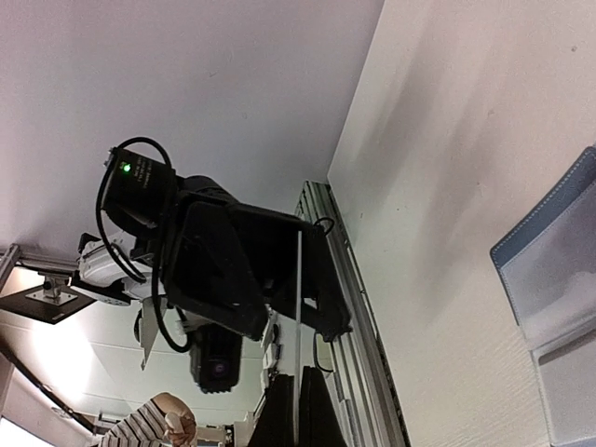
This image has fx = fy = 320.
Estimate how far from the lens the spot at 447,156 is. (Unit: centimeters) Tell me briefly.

The camera depth at the spot at 447,156 is 25.9 centimeters.

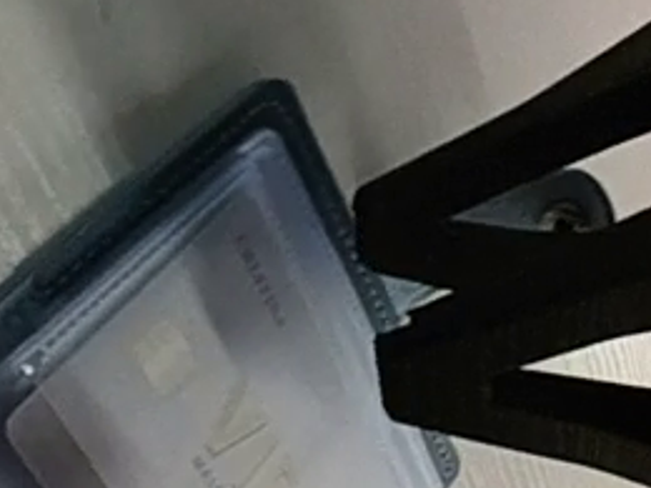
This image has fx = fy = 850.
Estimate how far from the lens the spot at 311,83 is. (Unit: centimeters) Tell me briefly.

The camera depth at the spot at 311,83 is 15.7 centimeters.

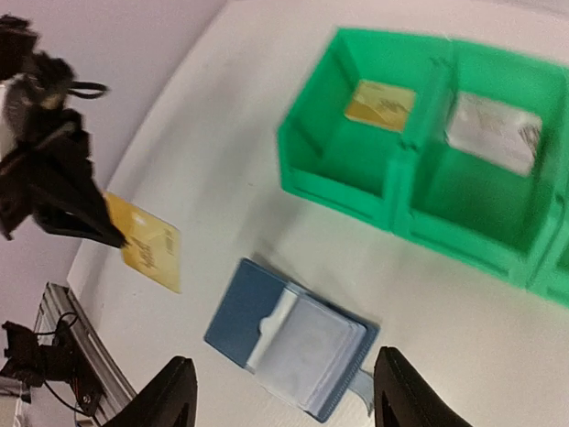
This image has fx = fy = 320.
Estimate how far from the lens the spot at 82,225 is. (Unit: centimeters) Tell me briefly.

The camera depth at the spot at 82,225 is 19.8 centimeters.

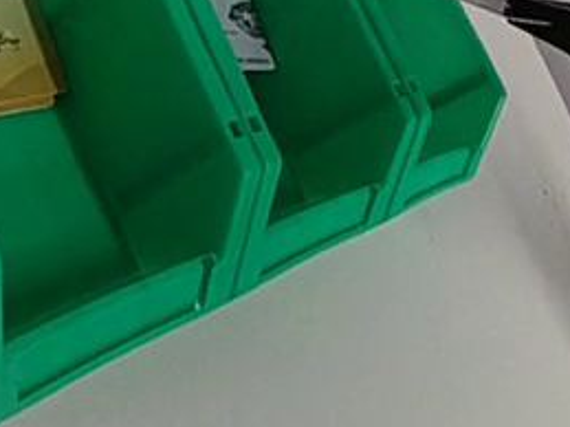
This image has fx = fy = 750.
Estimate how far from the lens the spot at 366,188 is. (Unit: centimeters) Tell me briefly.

The camera depth at the spot at 366,188 is 37.6 centimeters.

